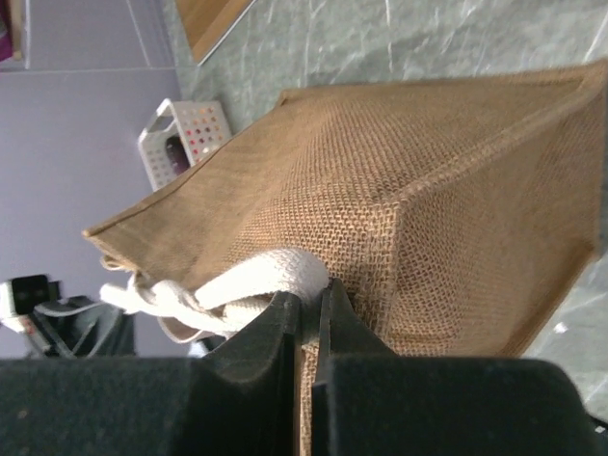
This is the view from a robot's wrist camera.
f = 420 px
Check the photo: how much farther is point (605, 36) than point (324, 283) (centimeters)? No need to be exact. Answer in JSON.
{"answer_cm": 13}

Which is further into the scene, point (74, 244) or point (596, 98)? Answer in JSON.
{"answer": "point (74, 244)"}

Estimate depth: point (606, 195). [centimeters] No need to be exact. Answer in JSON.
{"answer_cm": 28}

